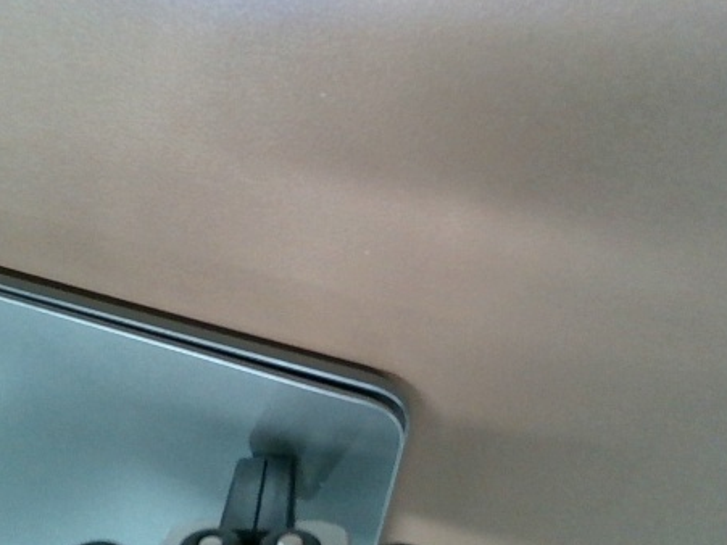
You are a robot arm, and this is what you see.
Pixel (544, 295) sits 14.1 cm from the camera.
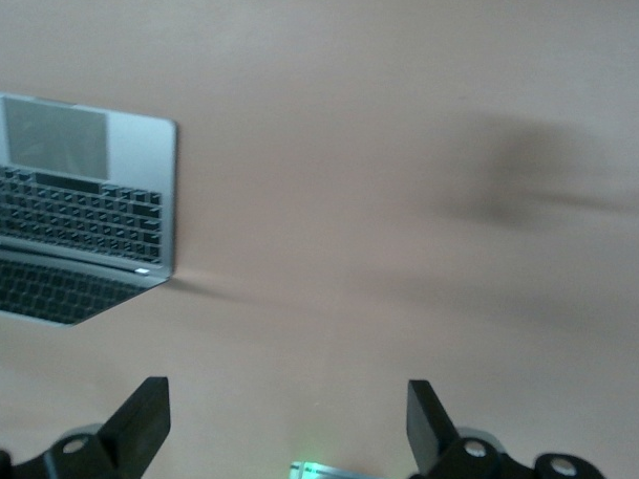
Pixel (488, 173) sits 47.4 cm from the camera.
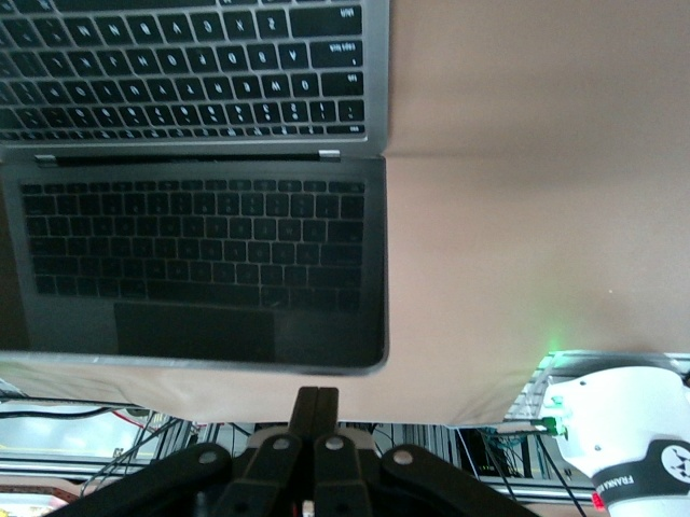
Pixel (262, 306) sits 24.4 cm from the camera.
